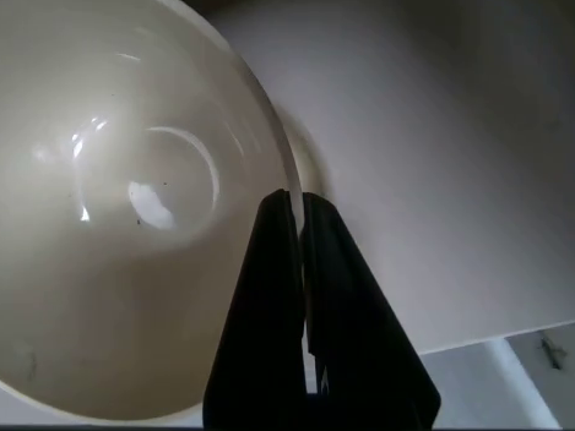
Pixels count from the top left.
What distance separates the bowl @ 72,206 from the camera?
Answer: 18.0 cm
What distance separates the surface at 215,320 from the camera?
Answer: 15.9 cm
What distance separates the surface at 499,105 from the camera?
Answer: 21.1 cm
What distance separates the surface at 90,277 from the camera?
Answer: 17.5 cm
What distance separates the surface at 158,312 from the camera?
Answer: 17.1 cm
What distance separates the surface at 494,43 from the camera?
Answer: 21.1 cm
